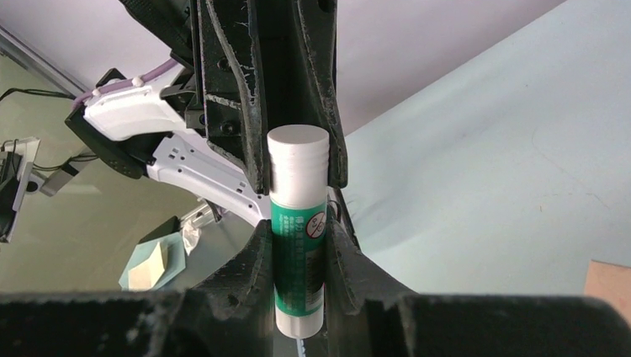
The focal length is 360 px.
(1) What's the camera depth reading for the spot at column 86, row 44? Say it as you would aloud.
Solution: sixty-two centimetres
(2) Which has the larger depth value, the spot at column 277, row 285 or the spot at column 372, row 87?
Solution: the spot at column 372, row 87
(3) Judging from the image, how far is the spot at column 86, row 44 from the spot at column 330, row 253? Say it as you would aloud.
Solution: seventy centimetres
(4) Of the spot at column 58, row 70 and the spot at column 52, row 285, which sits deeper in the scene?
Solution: the spot at column 52, row 285
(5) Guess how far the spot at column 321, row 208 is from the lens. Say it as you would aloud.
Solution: twelve centimetres
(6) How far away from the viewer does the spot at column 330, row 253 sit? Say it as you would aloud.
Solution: eleven centimetres
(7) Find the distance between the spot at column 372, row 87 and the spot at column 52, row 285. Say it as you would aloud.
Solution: one hundred forty-two centimetres
